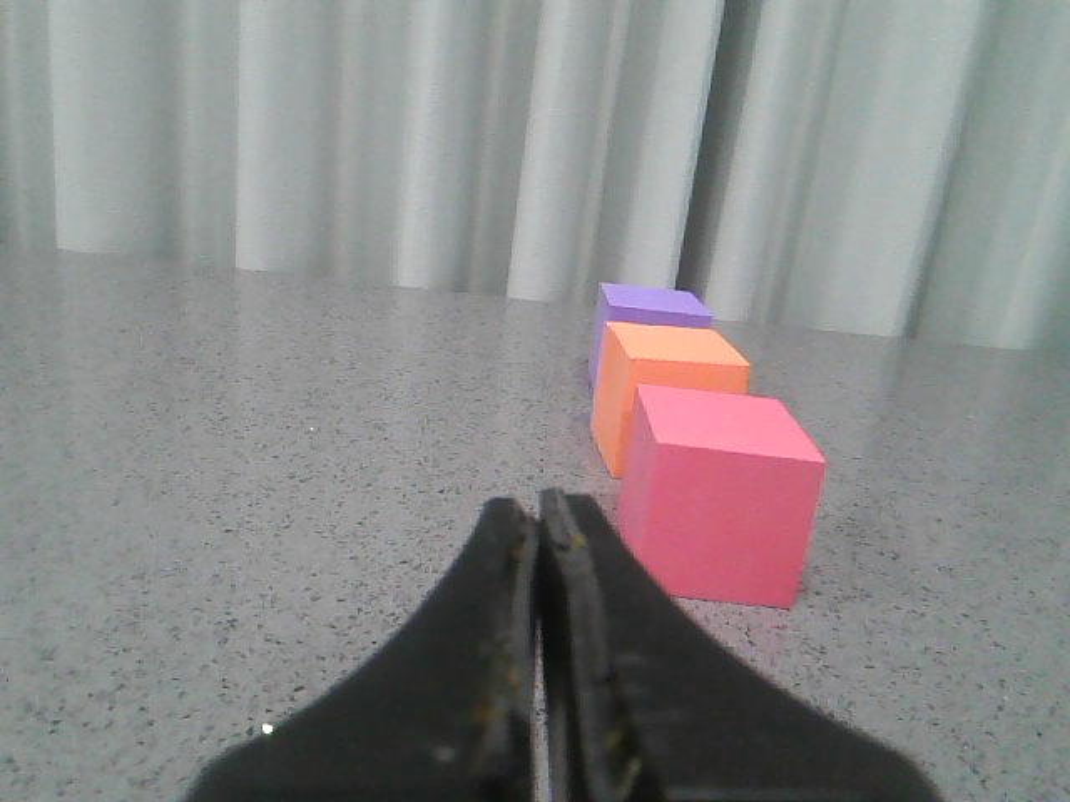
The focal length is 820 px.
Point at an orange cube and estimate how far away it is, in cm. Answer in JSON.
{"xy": [641, 355], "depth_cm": 37.6}
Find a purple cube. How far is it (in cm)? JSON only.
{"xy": [622, 301], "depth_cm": 48.2}
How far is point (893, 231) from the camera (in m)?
0.709
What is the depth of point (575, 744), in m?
0.083
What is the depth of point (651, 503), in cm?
29.0
